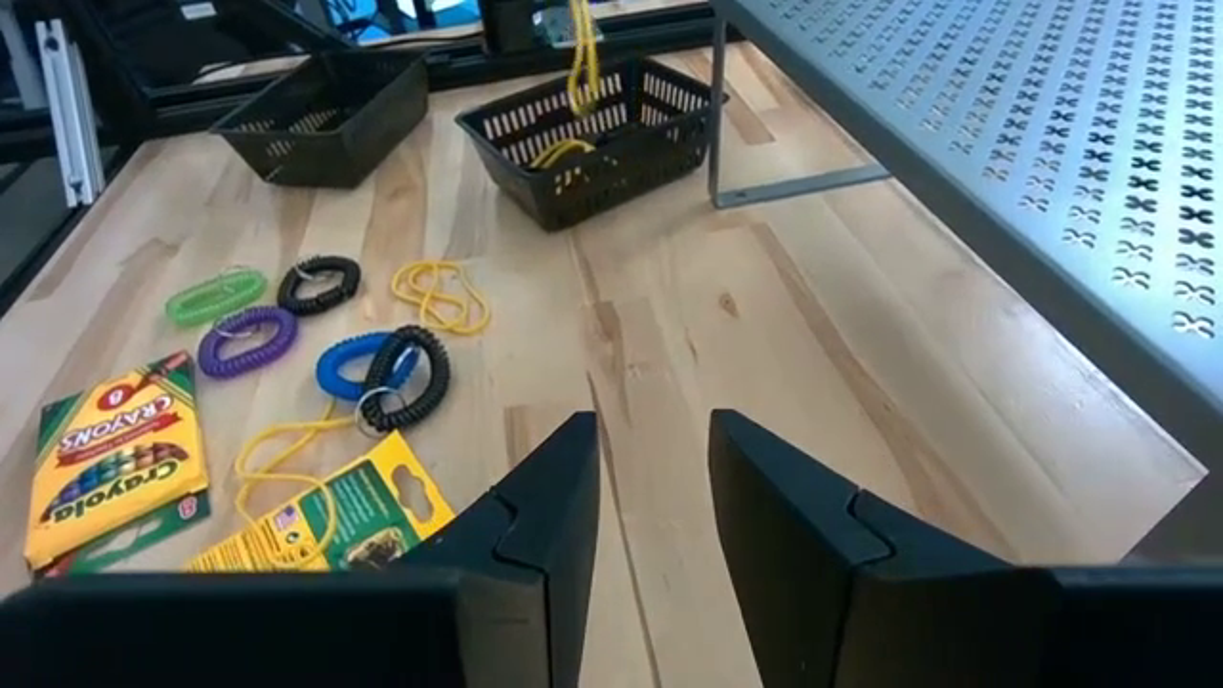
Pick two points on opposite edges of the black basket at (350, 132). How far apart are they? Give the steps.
Physical size ≈ 15.9 cm
Edge pixels: (258, 174), (421, 58)
Size in the image = sqrt((421 - 258)^2 + (174 - 58)^2) = 200 px
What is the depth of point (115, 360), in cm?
35.7
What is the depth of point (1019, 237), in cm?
15.2
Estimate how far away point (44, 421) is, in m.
0.314
